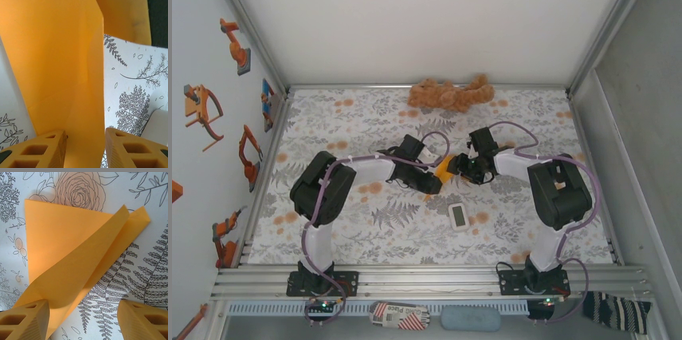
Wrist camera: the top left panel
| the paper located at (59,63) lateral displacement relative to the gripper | left: 1.6 cm |
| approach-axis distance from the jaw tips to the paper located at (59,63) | 1.4 cm |
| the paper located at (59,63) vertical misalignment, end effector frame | up: 4.6 cm |
